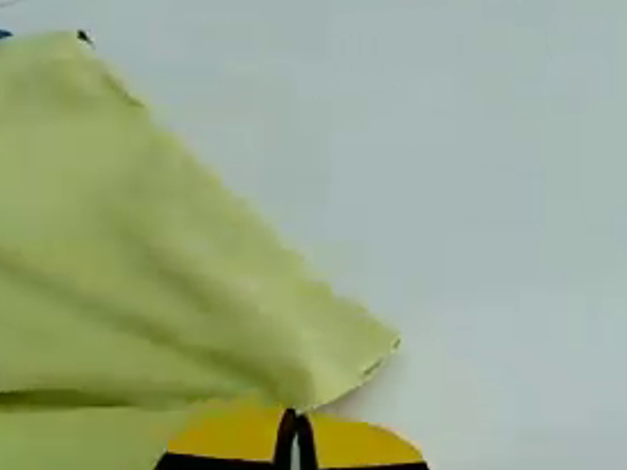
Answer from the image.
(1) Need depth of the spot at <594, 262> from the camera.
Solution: The depth is 0.159 m.
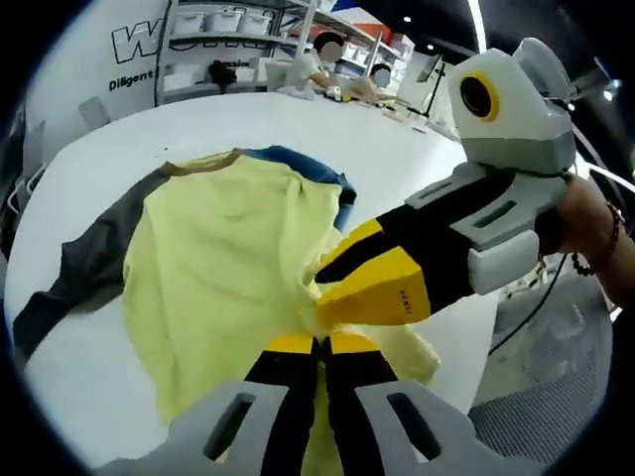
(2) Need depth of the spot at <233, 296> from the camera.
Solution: The depth is 0.154 m.
